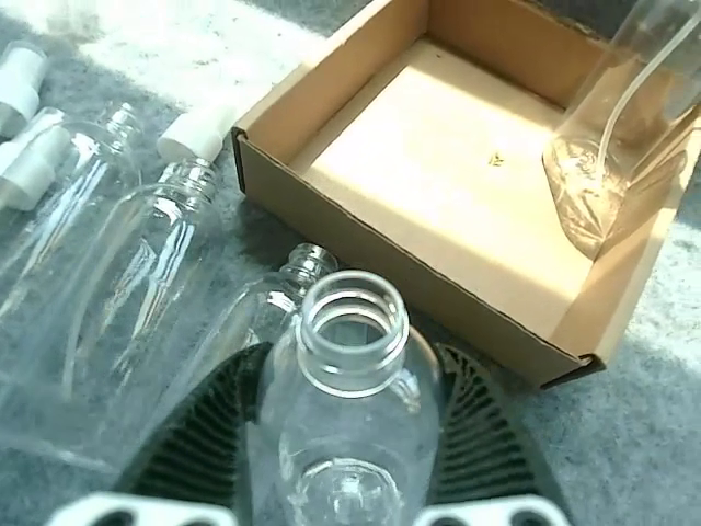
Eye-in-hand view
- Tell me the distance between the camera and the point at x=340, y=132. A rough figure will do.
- 236 millimetres
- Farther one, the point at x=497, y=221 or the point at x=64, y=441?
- The point at x=497, y=221
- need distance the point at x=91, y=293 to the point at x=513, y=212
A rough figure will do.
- 181 millimetres
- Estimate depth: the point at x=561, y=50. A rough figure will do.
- 245 millimetres
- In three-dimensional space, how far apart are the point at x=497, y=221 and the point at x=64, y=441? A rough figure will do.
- 190 millimetres
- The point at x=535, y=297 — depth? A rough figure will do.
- 210 millimetres
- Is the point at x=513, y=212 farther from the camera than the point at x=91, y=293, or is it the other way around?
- The point at x=513, y=212
